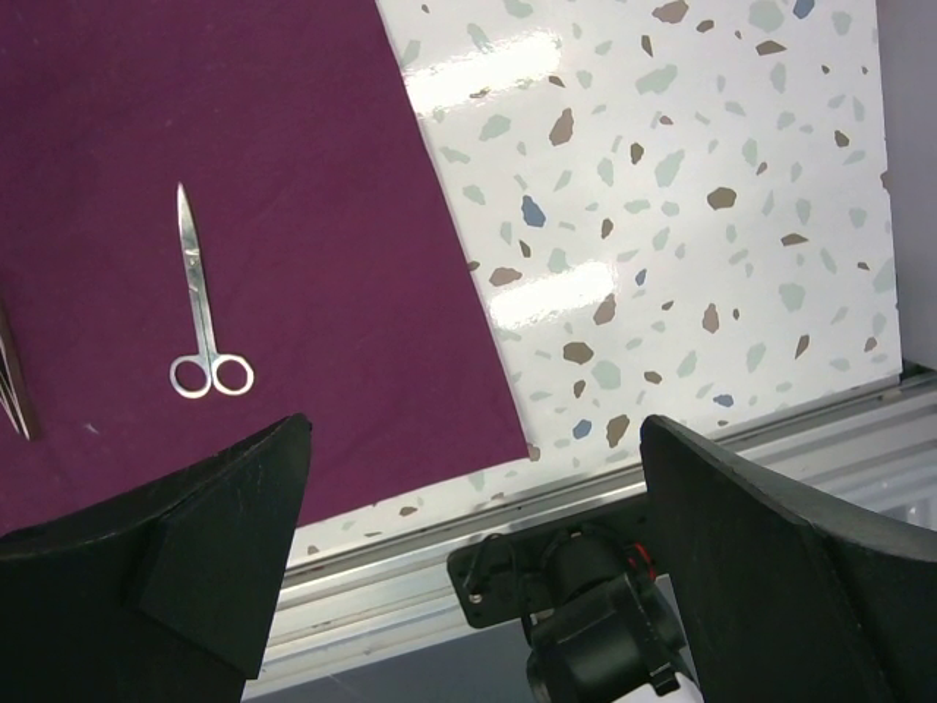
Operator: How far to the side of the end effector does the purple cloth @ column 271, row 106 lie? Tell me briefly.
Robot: About 4.8 in to the left.
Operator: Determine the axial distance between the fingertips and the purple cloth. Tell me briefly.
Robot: Roughly 9.7 in.
